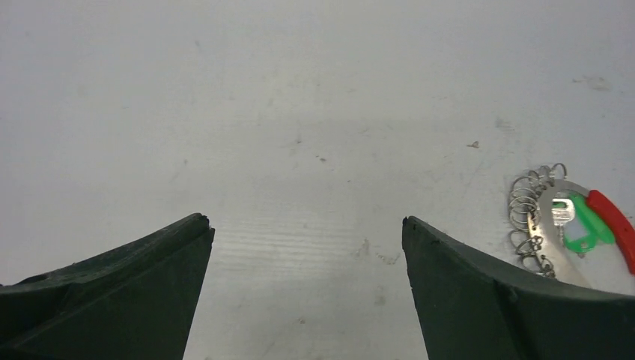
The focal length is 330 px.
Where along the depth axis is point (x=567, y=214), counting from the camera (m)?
0.284 metres

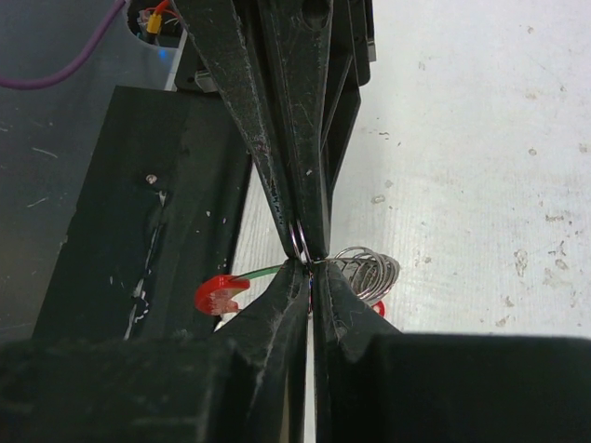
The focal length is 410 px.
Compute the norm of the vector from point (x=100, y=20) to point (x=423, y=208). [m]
0.357 metres

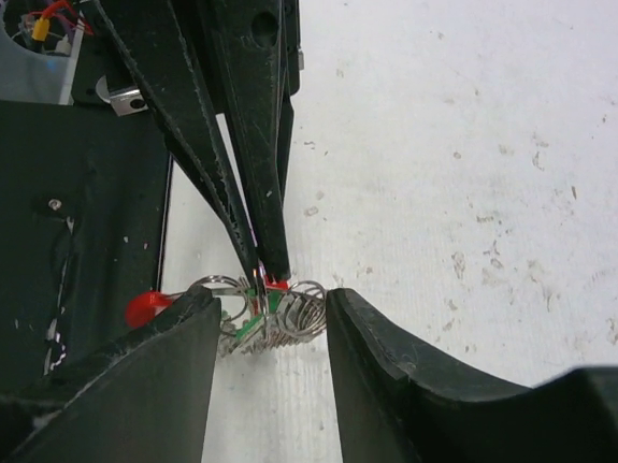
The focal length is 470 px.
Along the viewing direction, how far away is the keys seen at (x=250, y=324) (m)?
0.173 metres

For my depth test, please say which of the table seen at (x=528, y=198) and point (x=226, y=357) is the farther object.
the table seen at (x=528, y=198)

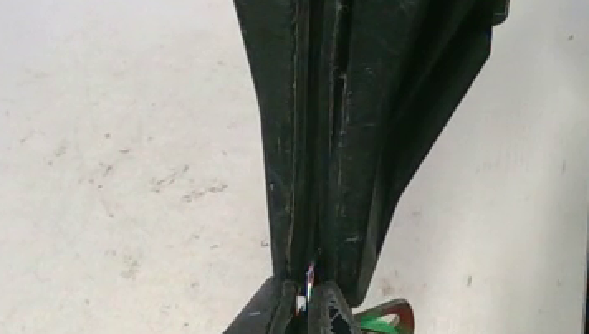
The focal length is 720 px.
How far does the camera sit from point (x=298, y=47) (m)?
0.136 metres

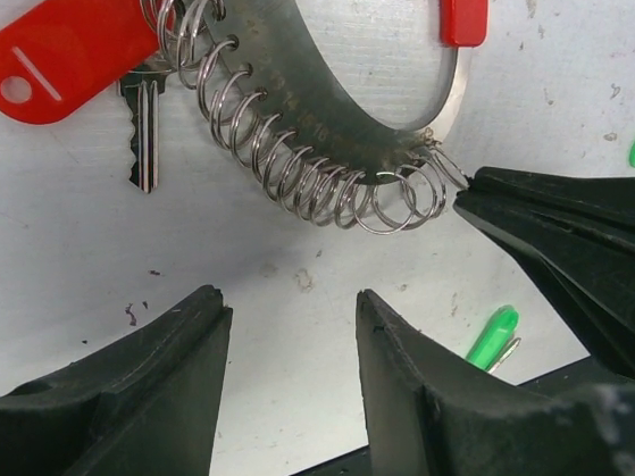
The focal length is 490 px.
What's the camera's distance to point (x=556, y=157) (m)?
0.230 metres

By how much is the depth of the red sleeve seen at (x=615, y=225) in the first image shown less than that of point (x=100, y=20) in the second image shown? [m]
0.126 metres

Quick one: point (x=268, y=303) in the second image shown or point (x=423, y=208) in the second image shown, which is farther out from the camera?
point (x=423, y=208) in the second image shown

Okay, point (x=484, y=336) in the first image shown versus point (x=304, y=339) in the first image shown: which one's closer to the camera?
point (x=484, y=336) in the first image shown

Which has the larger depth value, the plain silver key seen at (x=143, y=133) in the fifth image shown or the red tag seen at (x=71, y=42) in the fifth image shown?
the plain silver key

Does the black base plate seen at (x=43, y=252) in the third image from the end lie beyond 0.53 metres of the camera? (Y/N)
N

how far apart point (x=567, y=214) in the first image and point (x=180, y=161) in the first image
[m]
0.339 metres

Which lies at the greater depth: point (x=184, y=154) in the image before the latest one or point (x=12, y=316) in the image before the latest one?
point (x=184, y=154) in the image before the latest one

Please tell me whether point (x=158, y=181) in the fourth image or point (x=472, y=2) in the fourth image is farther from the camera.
point (x=158, y=181) in the fourth image

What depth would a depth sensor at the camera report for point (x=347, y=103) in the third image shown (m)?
0.414 metres

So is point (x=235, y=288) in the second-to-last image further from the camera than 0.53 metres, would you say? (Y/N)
N

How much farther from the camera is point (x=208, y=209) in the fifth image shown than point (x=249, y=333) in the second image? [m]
0.073 metres

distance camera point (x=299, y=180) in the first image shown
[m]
0.273 metres

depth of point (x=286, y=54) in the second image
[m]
0.120 metres

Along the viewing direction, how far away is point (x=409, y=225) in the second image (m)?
0.323 metres

